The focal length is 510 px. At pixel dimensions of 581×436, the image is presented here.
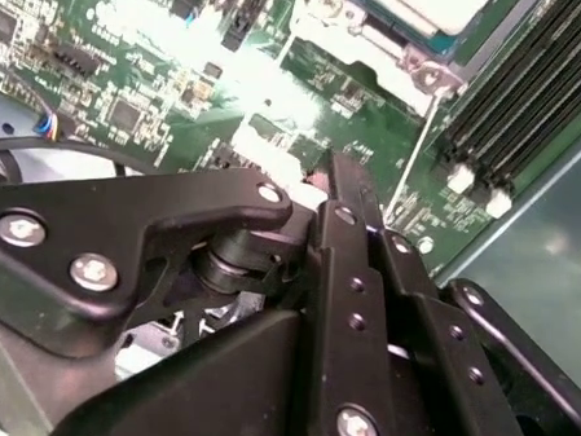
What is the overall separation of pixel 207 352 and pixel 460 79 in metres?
0.17

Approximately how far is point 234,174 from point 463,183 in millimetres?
119

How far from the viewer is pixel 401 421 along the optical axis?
78 mm

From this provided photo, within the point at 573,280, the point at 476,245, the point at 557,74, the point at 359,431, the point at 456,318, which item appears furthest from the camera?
the point at 476,245

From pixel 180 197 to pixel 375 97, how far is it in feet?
0.43

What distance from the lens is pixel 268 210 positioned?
0.11m

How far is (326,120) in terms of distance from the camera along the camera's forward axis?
0.22m

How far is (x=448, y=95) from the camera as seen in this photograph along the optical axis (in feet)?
0.66

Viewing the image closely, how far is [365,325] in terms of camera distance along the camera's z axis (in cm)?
8.4

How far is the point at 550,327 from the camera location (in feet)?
0.57

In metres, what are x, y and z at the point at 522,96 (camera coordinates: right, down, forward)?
(0.091, -0.048, 0.198)

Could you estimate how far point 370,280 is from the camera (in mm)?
100

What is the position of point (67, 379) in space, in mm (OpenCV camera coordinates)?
(-29, 21, 68)

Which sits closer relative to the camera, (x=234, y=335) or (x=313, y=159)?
(x=234, y=335)

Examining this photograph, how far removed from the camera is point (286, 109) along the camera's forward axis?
215 millimetres

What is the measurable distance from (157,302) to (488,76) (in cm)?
15.9

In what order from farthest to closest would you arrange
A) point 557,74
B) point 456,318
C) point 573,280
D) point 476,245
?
point 476,245 → point 557,74 → point 573,280 → point 456,318

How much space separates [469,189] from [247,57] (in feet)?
0.34

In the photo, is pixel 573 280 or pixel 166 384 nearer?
pixel 166 384

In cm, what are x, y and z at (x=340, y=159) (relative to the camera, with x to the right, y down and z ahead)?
(1.6, -1.8, 16.0)

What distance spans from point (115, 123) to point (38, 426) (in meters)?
0.18

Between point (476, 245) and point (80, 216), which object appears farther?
point (476, 245)

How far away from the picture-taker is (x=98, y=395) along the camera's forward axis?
0.06m
